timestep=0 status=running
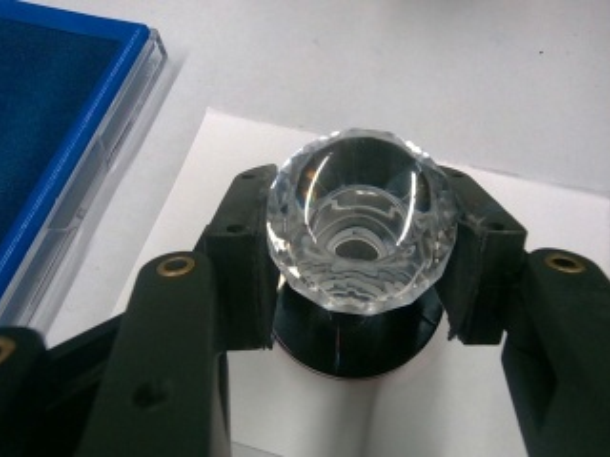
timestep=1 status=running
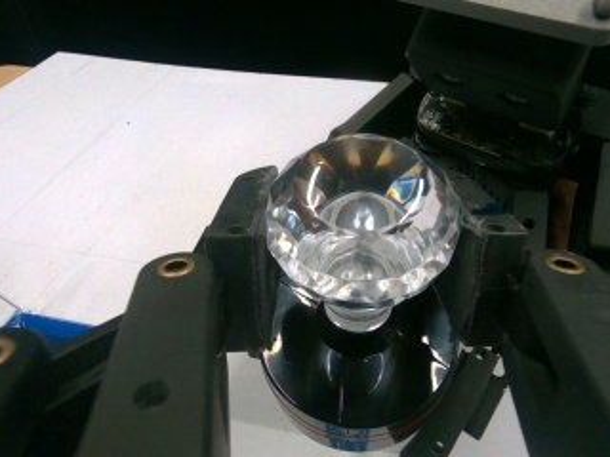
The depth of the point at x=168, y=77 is 456mm.
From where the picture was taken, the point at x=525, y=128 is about 126mm away.
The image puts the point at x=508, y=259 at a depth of 78mm.
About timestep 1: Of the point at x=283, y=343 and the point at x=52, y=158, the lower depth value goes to the point at x=283, y=343.
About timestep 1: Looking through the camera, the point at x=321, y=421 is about 97mm away.
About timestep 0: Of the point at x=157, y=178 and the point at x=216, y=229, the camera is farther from the point at x=157, y=178.
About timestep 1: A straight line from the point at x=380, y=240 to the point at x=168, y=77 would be 445mm long.
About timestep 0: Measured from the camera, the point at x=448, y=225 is 89mm away.
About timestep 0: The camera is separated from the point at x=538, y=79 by 161mm.
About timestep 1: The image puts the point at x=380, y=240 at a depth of 76mm.
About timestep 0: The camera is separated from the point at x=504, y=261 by 80mm.
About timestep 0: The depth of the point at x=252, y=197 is 97mm.
